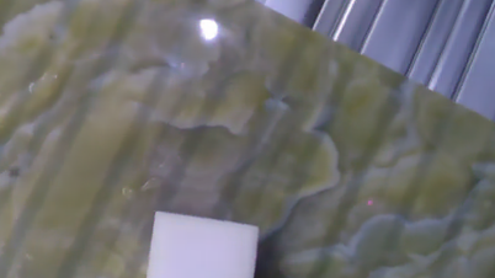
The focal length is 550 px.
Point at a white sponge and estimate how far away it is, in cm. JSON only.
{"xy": [203, 249], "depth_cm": 36.1}
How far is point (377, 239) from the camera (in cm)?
40.0
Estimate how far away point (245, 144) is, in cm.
39.8
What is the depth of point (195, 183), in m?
0.393
